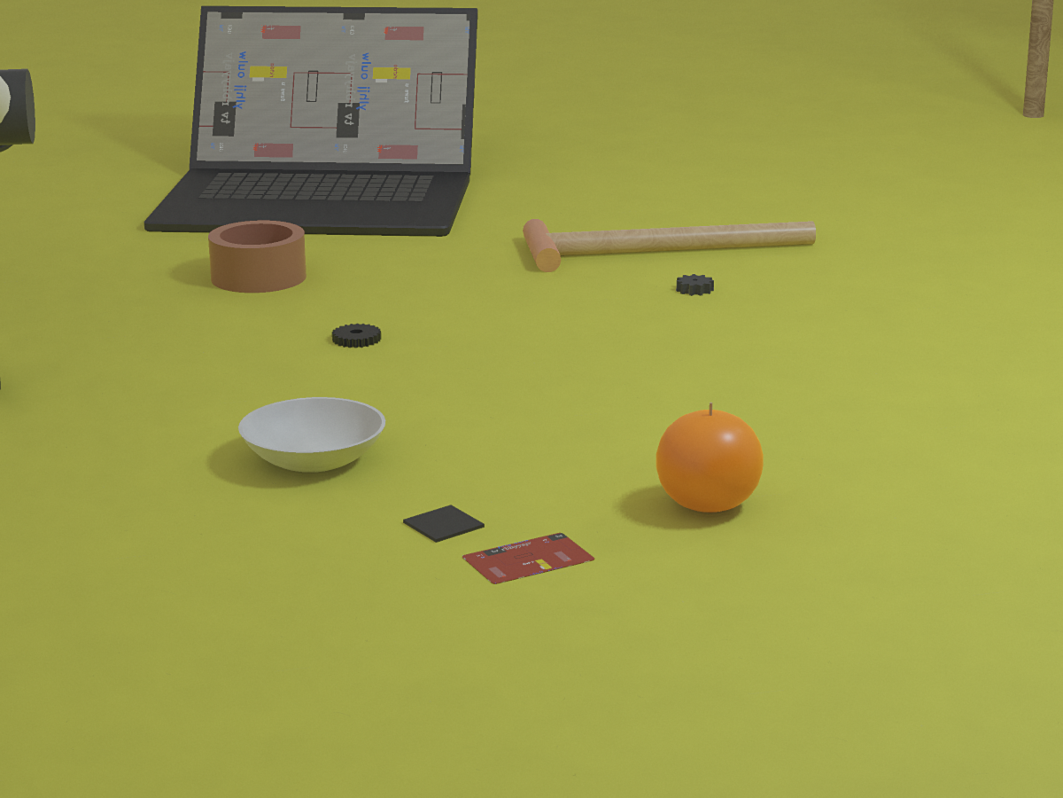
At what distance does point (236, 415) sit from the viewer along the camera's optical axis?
71.55 inches

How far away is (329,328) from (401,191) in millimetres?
445

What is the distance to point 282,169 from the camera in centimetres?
253.4

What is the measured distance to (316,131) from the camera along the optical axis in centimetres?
254.2

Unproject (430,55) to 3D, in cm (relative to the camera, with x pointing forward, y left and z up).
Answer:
(255.3, 12.5, 42.3)

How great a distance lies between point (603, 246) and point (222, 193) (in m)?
0.491

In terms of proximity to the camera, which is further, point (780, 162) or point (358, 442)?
point (780, 162)

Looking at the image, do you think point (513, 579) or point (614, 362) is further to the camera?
point (614, 362)

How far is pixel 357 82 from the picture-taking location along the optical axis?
2552mm

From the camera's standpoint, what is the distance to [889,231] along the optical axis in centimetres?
231.6

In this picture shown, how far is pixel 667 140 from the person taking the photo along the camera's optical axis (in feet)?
8.866

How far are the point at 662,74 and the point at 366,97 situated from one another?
0.664 metres

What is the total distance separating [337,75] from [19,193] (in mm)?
411

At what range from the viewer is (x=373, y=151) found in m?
2.532

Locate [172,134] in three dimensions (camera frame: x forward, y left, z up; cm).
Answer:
(275.1, 47.7, 35.1)

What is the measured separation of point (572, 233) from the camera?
2.231m

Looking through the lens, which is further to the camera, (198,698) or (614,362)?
(614,362)
